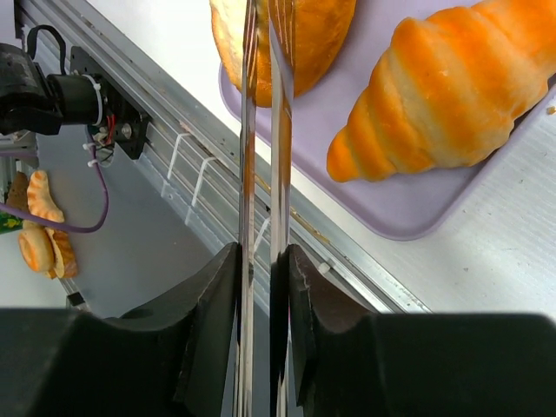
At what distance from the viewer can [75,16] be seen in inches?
19.46

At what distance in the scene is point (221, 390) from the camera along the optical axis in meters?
0.103

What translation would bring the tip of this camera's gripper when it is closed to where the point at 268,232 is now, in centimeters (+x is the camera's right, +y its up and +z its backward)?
(-0.4, -0.2, -18.1)

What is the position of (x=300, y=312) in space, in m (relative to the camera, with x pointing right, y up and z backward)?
(0.005, -0.024, -0.082)

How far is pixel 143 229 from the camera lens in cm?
48.4

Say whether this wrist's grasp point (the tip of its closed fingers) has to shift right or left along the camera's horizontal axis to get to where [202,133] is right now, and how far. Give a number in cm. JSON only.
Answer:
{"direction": "left", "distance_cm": 7.4}

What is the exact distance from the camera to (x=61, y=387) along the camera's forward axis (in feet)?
0.105

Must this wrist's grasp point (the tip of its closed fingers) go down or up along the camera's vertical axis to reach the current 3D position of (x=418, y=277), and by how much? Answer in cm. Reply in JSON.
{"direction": "down", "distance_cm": 2.8}

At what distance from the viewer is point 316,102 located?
25.6 centimetres

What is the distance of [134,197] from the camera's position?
1.574 feet

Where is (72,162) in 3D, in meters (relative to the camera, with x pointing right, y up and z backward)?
(-0.363, 0.091, -0.594)

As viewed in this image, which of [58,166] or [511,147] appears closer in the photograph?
[511,147]

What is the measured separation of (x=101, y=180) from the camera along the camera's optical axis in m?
0.523

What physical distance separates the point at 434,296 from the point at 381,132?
0.125m

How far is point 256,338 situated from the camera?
370 millimetres

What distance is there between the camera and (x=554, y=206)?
7.12 inches

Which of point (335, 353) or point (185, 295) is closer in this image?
point (335, 353)

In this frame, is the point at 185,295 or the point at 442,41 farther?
the point at 442,41

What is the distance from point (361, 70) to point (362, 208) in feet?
0.311

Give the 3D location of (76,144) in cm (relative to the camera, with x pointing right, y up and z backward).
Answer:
(-34.2, 11.6, -56.9)

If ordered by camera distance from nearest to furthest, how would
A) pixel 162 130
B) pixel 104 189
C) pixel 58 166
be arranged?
pixel 162 130, pixel 104 189, pixel 58 166

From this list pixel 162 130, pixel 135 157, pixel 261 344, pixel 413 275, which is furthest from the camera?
pixel 135 157

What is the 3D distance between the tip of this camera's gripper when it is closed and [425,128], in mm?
100

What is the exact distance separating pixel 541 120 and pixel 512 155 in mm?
21

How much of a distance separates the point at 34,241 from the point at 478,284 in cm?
76.6

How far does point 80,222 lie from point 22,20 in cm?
37.4

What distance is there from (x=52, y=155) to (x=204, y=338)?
0.727 m
